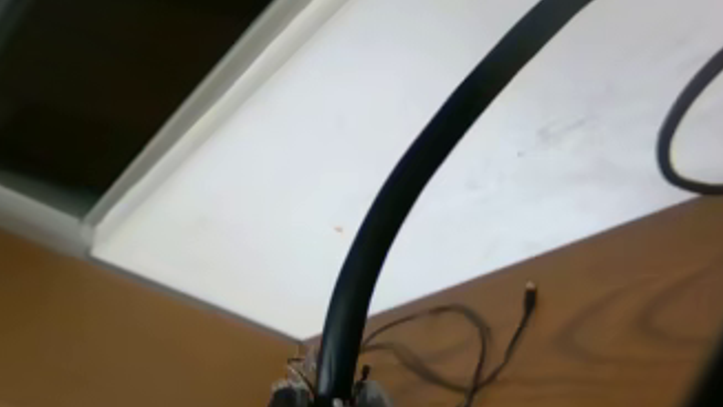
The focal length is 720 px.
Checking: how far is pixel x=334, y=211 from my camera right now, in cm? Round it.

Close to 76 centimetres.

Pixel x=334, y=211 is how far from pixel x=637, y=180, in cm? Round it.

Straight line: 29 centimetres.

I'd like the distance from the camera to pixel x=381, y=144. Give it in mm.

It's about 644 millimetres away.

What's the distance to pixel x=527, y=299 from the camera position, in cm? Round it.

Close to 75 centimetres.

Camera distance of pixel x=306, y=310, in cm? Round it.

Roughly 101 centimetres.

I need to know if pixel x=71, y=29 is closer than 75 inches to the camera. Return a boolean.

True

